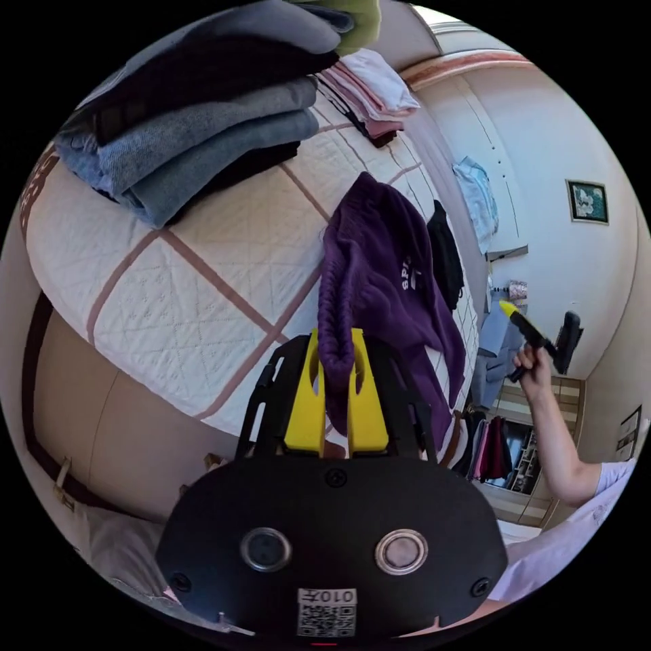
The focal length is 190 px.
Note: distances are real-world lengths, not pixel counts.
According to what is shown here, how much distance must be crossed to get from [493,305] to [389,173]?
100.23 inches

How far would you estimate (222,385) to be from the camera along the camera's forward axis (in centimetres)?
18.9

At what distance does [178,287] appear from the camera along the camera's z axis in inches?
5.76

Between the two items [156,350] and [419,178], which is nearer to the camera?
[156,350]

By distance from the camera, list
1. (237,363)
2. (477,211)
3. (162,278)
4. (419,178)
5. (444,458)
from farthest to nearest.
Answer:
(477,211) > (444,458) > (419,178) > (237,363) > (162,278)

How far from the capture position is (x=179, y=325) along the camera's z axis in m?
0.153

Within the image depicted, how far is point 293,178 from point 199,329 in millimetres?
233

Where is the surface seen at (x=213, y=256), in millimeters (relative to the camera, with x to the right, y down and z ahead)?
(-116, -77, 166)

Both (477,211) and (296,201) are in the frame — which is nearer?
(296,201)

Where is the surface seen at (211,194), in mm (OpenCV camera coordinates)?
(-126, -148, 151)

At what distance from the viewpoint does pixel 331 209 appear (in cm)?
26.1

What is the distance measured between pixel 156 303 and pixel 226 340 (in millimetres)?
82

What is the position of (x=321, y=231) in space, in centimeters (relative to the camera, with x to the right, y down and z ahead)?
(-0.8, -14.2, 24.9)

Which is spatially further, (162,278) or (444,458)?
(444,458)

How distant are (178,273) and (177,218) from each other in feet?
0.189

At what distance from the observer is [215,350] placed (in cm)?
17.9

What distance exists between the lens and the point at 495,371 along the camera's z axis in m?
2.606

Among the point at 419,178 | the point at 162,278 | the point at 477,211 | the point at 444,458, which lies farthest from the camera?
the point at 477,211

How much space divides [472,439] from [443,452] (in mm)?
157

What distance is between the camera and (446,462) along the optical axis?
0.684 meters

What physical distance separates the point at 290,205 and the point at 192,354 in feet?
0.703

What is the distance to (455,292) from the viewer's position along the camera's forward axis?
583 millimetres

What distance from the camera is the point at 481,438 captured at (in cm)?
63.6
